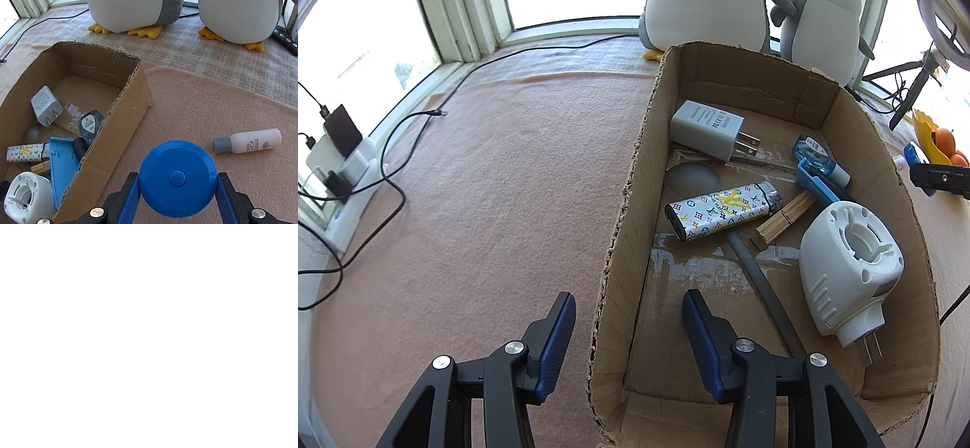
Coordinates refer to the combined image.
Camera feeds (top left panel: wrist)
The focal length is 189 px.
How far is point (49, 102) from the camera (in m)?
0.19
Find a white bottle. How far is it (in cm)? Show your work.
Position in the image: (249, 142)
Edge pixels: (246, 131), (249, 152)
Size in the image = sqrt((249 - 246)^2 + (152 - 131)^2) = 21 px
Real size ≈ 2.0 cm
Depth = focal length * real size / size in the image = 189 * 2.0 / 21 = 18.0 cm
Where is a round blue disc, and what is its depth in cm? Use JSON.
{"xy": [176, 160], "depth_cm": 11.2}
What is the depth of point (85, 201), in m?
0.14
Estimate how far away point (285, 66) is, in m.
0.24
